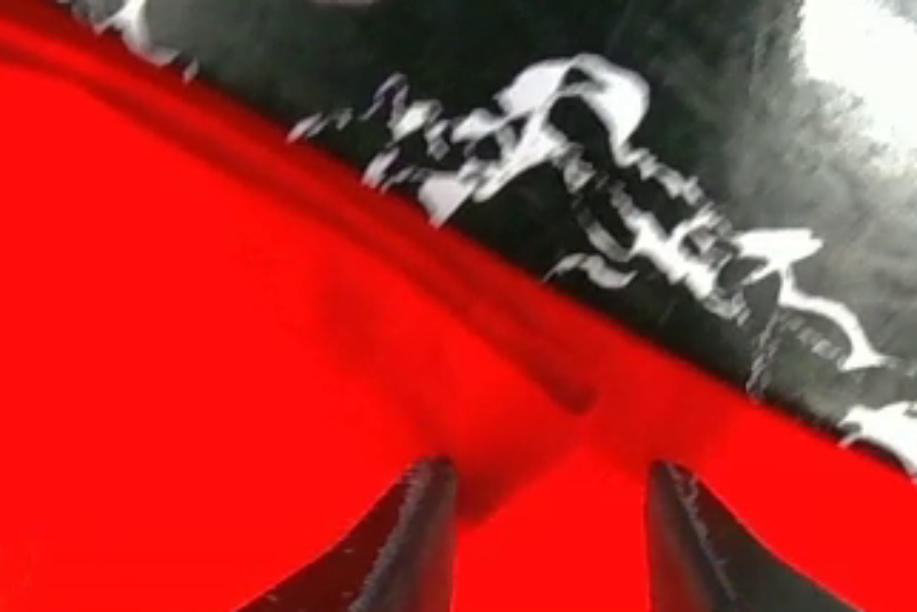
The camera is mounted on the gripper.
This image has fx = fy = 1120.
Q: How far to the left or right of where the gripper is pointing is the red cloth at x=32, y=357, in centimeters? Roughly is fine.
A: Just about 7cm to the left.
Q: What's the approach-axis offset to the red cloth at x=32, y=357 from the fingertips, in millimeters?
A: Close to 17mm.
